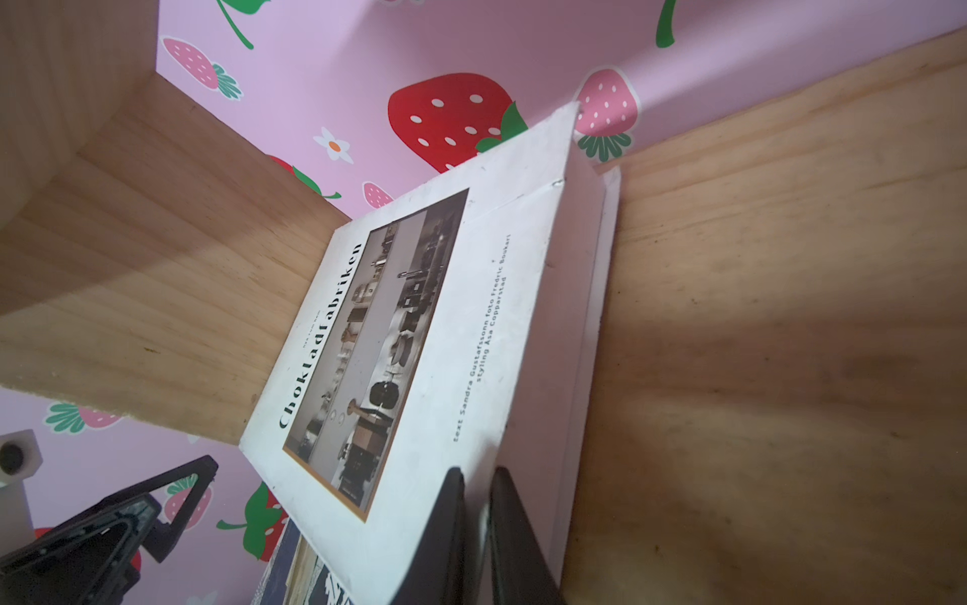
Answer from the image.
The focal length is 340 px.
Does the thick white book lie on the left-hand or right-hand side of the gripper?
left

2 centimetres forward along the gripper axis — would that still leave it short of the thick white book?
yes

